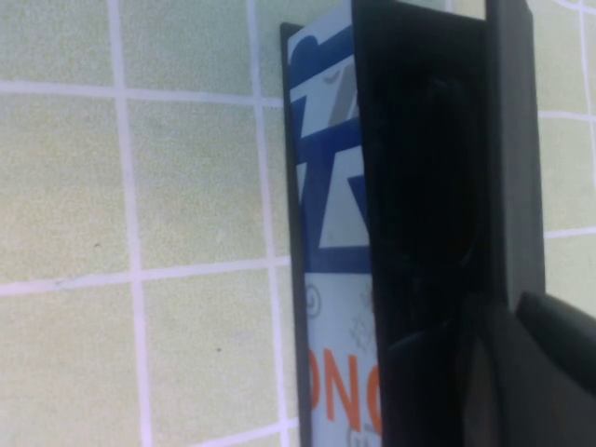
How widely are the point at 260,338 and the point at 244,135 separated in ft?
0.19

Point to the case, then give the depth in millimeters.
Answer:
(410,234), 140 millimeters

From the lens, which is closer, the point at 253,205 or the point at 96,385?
the point at 96,385

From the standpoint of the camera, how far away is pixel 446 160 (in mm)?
149

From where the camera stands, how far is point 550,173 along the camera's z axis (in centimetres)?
24.5

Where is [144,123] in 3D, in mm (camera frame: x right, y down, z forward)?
(-40, -30, 150)

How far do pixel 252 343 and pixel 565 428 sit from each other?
10.3 cm

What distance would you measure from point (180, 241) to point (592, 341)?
0.10 m

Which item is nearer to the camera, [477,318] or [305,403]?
[477,318]

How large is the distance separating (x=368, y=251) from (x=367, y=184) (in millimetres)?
15

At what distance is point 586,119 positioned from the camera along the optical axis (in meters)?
0.26

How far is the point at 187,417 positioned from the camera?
0.15 m

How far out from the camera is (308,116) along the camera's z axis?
0.16 metres

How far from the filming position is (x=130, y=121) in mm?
148

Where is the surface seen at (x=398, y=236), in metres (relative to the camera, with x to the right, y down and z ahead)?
(0.025, 0.000, 0.137)

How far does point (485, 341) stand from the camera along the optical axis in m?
0.10

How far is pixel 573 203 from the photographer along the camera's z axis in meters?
0.25
